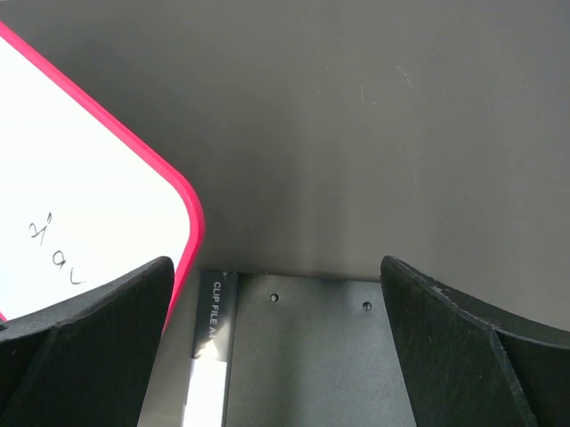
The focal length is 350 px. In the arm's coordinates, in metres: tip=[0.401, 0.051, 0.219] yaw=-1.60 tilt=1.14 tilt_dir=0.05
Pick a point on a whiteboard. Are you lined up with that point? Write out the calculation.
Whiteboard: at (93, 206)
Where the gripper would land if lowered straight down: (312, 289)
Error right in the image ≈ -0.114 m
Error up in the image ≈ 0.040 m
Image right, in the arm's axes = (cos(yaw), sin(yaw)) = (cos(-1.60), sin(-1.60)) = (-0.029, -1.000)
Image up, in the arm's axes = (-sin(yaw), cos(yaw)) = (1.000, -0.029)
Move = error right · image right + error up · image up = -0.114 · (-0.029, -1.000) + 0.040 · (1.000, -0.029) = (0.043, 0.113) m
New position = tip + move = (0.401, 0.051) + (0.043, 0.113) = (0.444, 0.164) m
Length of the move = √(0.043² + 0.113²) = 0.121 m
Lined up (within 0.02 m)? 0.121 ≥ 0.02, so no
